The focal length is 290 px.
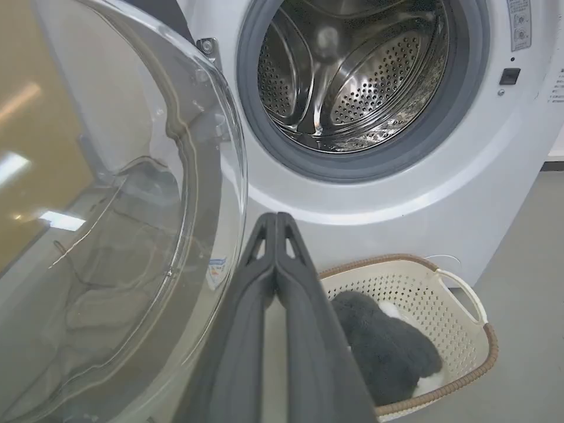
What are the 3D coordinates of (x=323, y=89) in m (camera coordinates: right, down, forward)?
(0.109, -0.325, 0.756)

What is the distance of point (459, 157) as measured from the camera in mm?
460

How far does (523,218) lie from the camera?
842mm

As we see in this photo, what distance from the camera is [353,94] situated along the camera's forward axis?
2.489ft

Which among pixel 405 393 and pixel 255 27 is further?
pixel 405 393

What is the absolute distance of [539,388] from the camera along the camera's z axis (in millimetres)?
501

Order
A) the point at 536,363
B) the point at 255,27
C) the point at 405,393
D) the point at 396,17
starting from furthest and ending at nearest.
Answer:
the point at 396,17
the point at 536,363
the point at 405,393
the point at 255,27

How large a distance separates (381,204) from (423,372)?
27.2 cm

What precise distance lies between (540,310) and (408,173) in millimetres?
479

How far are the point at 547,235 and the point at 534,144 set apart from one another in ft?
1.785

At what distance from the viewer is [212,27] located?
0.357 metres

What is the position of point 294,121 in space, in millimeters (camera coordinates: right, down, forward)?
(33, -254, 813)

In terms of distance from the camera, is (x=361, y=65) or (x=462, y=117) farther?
(x=361, y=65)

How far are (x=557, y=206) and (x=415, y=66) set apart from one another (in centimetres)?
67.9

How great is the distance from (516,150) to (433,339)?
0.371 m

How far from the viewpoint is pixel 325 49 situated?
69.9cm

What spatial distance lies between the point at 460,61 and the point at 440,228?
0.938 feet

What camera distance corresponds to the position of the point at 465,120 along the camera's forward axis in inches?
16.72

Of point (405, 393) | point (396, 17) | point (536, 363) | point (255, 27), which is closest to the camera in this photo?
point (255, 27)

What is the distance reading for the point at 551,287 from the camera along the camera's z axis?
660mm

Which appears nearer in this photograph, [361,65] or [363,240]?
[363,240]

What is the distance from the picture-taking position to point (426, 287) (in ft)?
1.840

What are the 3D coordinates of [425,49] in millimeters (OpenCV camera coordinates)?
(329, -375, 642)
